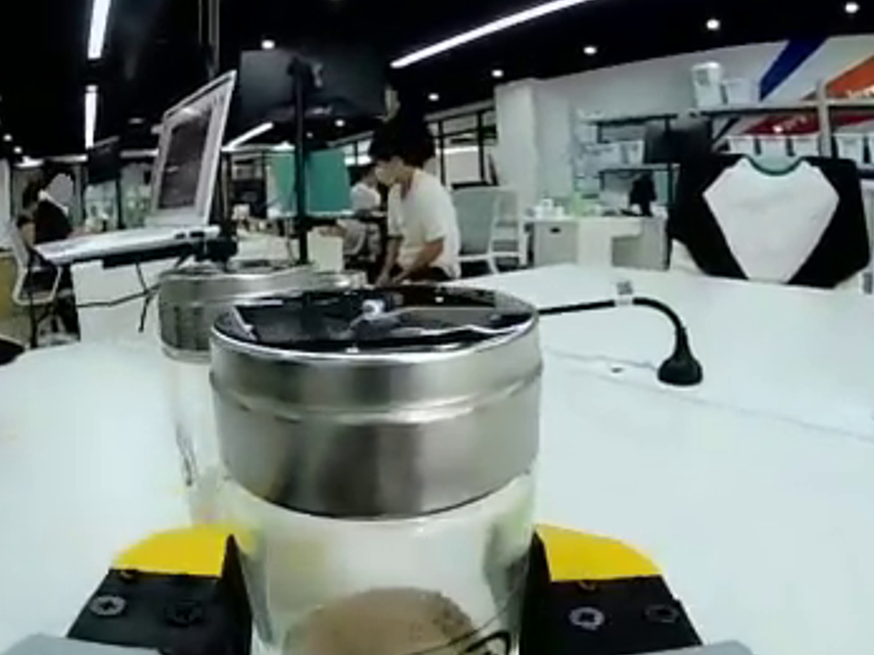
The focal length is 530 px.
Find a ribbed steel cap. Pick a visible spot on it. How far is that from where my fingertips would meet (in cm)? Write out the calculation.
Where the fingertips would meet: at (431, 506), depth: about 12.8 cm
Ribbed steel cap: at (371, 404), depth: about 7.0 cm
Ahead = object depth - fingertip depth = 7.0 - 12.8 = -5.8 cm
Right of the fingertips: about -1.3 cm
Down from the fingertips: about -4.0 cm
Total distance = sqrt(ahead^2 + right^2 + down^2) = sqrt((-5.8)^2 + (-1.3)^2 + (-4.0)^2) = 7.2 cm
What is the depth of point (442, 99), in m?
5.86
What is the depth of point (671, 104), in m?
4.76
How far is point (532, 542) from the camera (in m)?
0.10
